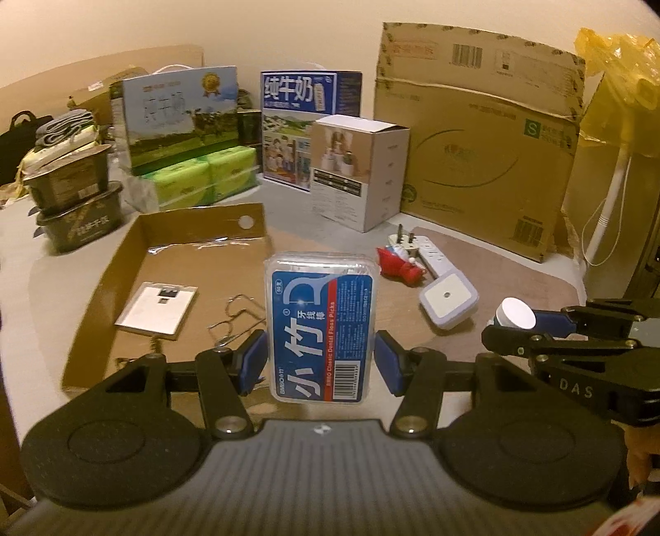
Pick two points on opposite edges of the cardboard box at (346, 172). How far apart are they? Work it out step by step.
Physical span ≈ 17.5 cm
Endpoints: (312, 168), (403, 181)
Span in pixels = √((403 - 312)² + (181 - 168)²) = 92 px
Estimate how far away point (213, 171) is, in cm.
59.4
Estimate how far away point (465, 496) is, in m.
0.037
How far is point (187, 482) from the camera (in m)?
0.040
